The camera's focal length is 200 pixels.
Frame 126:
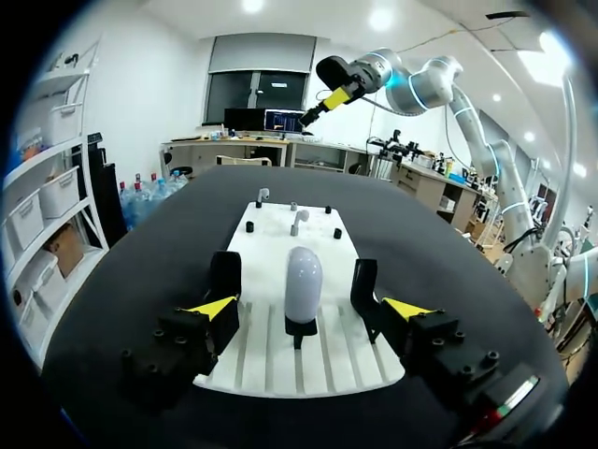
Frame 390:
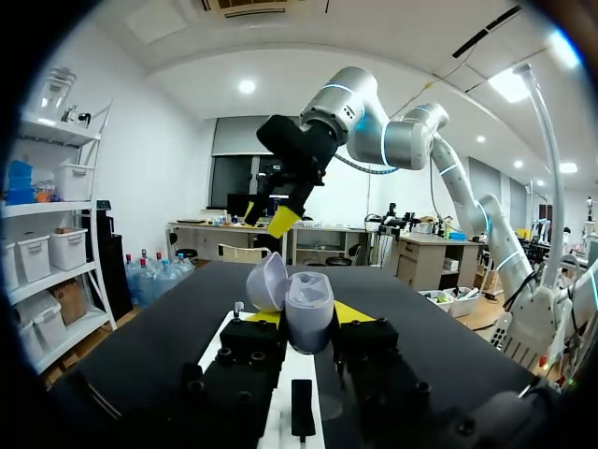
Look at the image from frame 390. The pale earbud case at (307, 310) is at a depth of 9 centimetres.
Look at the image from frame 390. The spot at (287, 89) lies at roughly 200 centimetres from the camera.
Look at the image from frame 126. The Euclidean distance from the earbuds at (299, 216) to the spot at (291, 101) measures 283 centimetres.
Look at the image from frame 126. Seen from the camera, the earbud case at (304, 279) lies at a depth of 12 centimetres.
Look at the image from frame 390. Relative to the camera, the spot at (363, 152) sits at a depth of 38 centimetres.
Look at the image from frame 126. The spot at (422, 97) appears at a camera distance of 32 centimetres.
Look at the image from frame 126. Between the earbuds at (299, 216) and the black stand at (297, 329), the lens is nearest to the black stand.
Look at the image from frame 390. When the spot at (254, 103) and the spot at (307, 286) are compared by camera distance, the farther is the spot at (254, 103).
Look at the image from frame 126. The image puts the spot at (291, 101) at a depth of 241 centimetres.
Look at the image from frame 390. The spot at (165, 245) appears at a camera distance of 212 centimetres.
